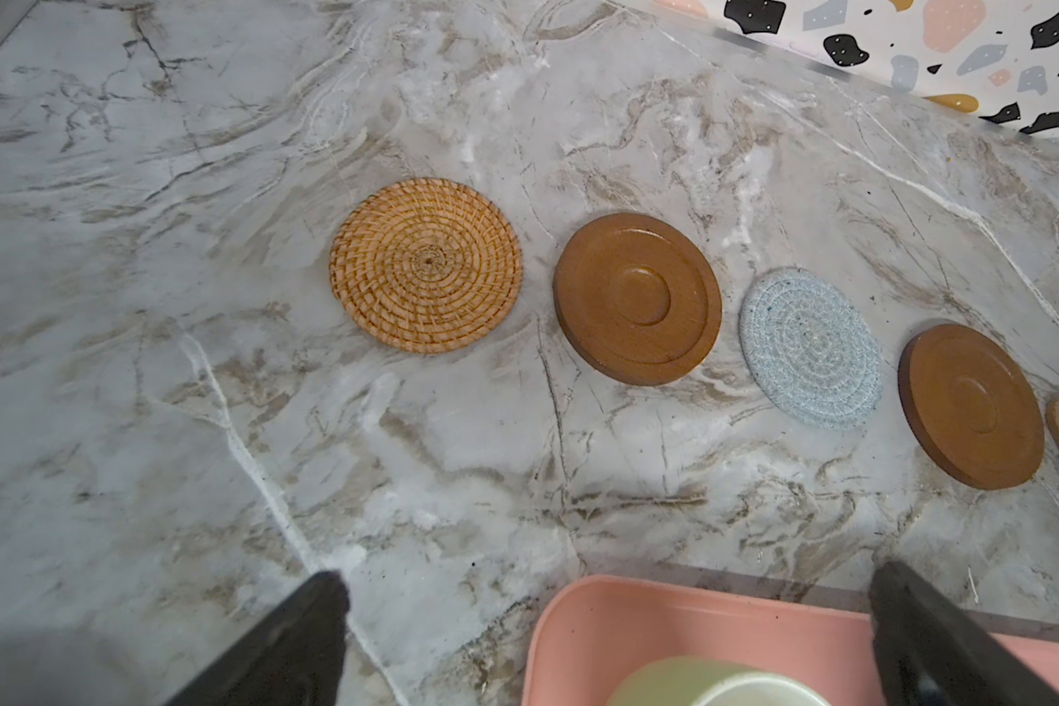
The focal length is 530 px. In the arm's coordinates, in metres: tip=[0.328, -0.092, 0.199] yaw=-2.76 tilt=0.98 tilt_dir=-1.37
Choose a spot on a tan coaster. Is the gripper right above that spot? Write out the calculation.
Tan coaster: at (633, 285)
Going straight down, the gripper lands at: (494, 606)
Offset right in the picture ≈ 0.072 m
Offset up in the picture ≈ 0.168 m
Picture right, in the arm's axes = (cos(yaw), sin(yaw)) = (cos(-2.76), sin(-2.76)) = (-0.928, -0.372)
Picture up, in the arm's axes = (-sin(yaw), cos(yaw)) = (0.372, -0.928)
Move = offset right × picture right + offset up × picture up = 0.072 × (-0.928, -0.372) + 0.168 × (0.372, -0.928) = (-0.004, -0.183) m
Target = tip + move = (0.328, -0.092) + (-0.004, -0.183) = (0.324, -0.275) m
Length of the move = √((-0.004)² + (-0.183)²) = 0.183 m
Lined up (within 0.02 m)? 0.183 ≥ 0.02, so no
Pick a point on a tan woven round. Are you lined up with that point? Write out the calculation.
Tan woven round: at (427, 271)
Going straight down, the gripper lands at: (494, 606)
Offset right in the picture ≈ -0.053 m
Offset up in the picture ≈ 0.160 m
Picture right, in the arm's axes = (cos(yaw), sin(yaw)) = (cos(-2.76), sin(-2.76)) = (-0.928, -0.372)
Picture up, in the arm's axes = (-sin(yaw), cos(yaw)) = (0.372, -0.928)
Move = offset right × picture right + offset up × picture up = -0.053 × (-0.928, -0.372) + 0.160 × (0.372, -0.928) = (0.109, -0.129) m
Target = tip + move = (0.328, -0.092) + (0.109, -0.129) = (0.437, -0.221) m
Length of the move = √(0.109² + (-0.129)²) = 0.169 m
Lined up (within 0.02 m)? 0.169 ≥ 0.02, so no
